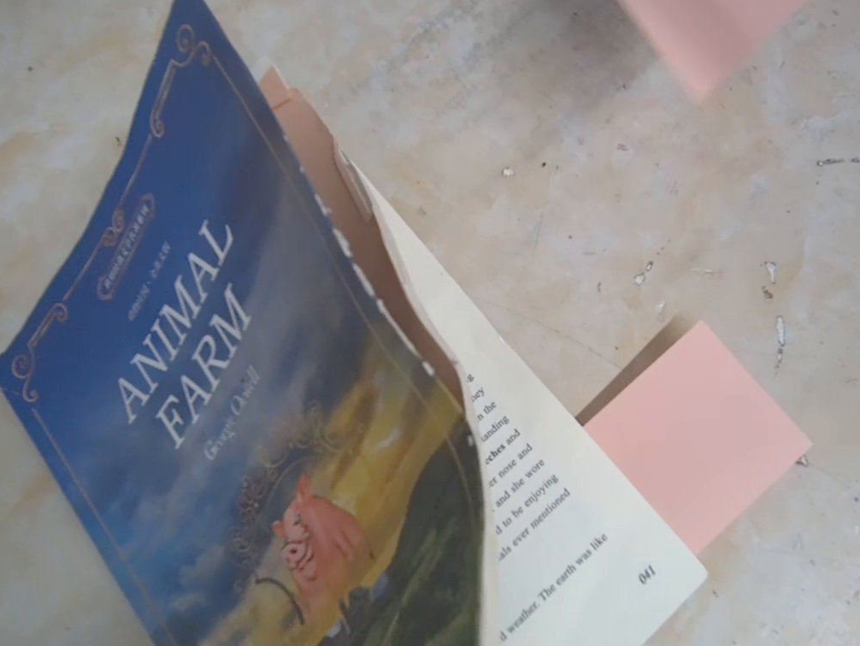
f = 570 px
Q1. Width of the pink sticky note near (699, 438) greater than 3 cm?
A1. Yes.

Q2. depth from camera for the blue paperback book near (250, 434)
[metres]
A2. 0.150 m or so.

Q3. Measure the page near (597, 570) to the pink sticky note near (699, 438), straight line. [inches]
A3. About 2.0 in, straight-line.

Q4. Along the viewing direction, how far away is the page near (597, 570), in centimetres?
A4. Around 17.7 cm.

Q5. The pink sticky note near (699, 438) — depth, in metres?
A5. About 0.185 m.

